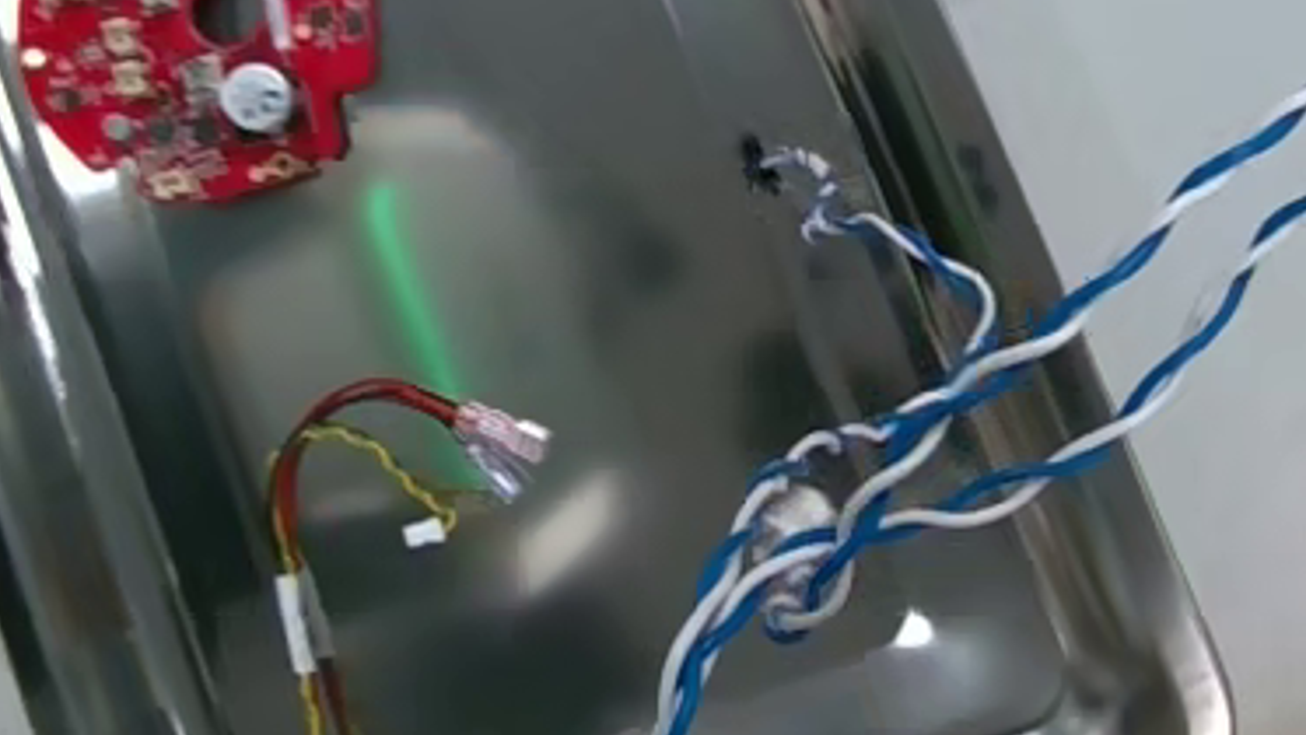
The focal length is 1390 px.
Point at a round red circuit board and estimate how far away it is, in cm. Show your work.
Position in the image: (120, 33)
Edges: (19, 17), (372, 17)
Size in pixels = 372 − 19 = 353 px
Real size ≈ 8.8 cm
Depth = focal length × real size ÷ size in pixels = 1390 × 8.8 ÷ 353 = 34.7 cm
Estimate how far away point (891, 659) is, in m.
0.324
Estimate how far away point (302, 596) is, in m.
0.344
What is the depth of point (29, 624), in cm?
32.4
